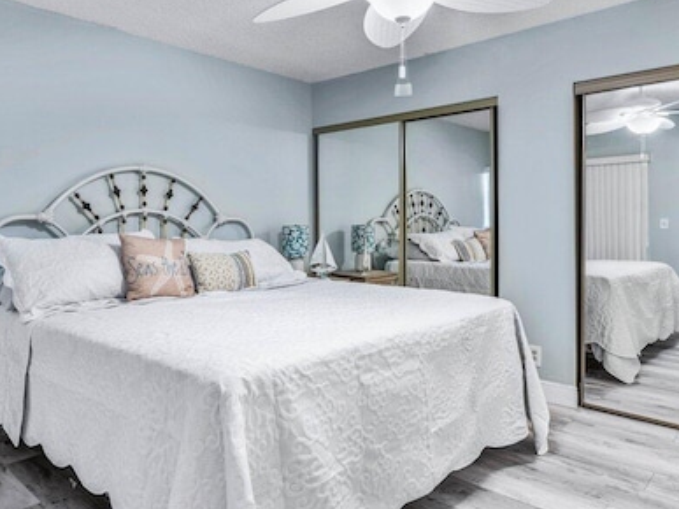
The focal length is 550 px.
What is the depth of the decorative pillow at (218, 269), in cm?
322.3
